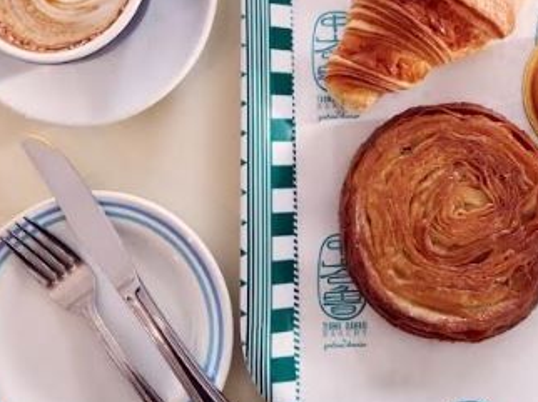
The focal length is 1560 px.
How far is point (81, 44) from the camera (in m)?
0.801
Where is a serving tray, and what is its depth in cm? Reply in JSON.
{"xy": [276, 99], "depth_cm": 85.2}
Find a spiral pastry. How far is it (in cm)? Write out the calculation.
Pixel: (451, 222)
Edges: (431, 105), (470, 341)
Size in pixels = √((470 - 431)² + (341 - 105)²) = 239 px
True size ≈ 12.6 cm
Depth = focal length × true size / size in pixels = 1560 × 12.6 / 239 = 82.2 cm
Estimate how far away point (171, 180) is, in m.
0.861
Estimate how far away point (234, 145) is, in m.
0.863
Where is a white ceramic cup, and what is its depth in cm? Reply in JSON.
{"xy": [104, 34], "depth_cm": 79.5}
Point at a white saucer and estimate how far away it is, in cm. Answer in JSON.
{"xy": [134, 49], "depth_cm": 84.2}
